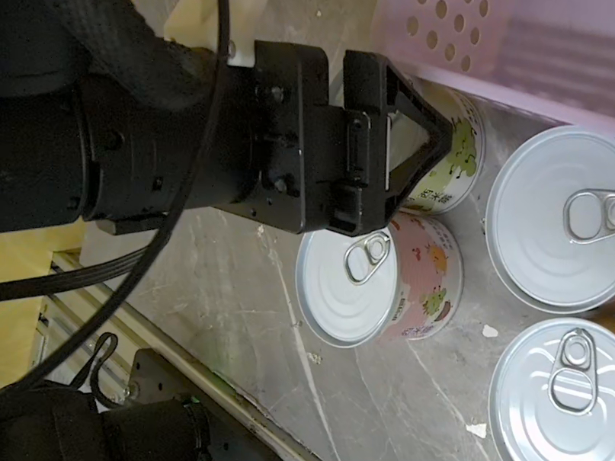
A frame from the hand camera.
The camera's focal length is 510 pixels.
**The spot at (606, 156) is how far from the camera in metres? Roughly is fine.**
0.18 meters

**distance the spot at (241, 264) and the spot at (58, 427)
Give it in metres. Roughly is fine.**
0.15 meters

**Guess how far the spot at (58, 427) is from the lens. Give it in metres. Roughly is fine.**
0.40 meters

